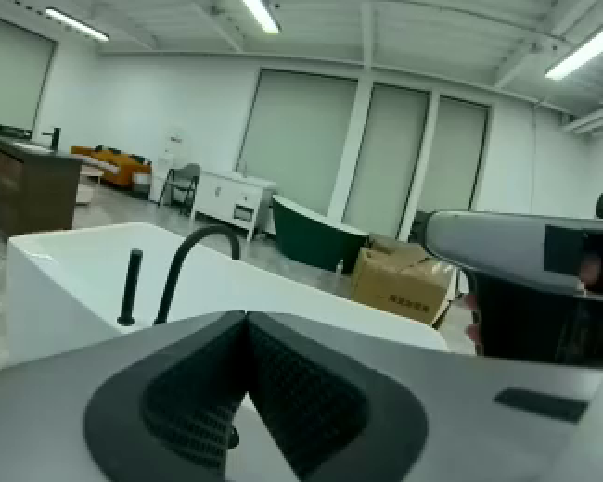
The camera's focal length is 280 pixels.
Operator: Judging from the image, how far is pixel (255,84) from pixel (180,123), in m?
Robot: 1.47
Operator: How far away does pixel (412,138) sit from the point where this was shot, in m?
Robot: 3.68
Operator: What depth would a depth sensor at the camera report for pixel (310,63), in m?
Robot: 3.63
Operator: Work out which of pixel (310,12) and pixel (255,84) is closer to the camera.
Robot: pixel (310,12)
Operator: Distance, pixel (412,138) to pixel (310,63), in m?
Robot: 1.83
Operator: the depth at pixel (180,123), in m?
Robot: 4.15
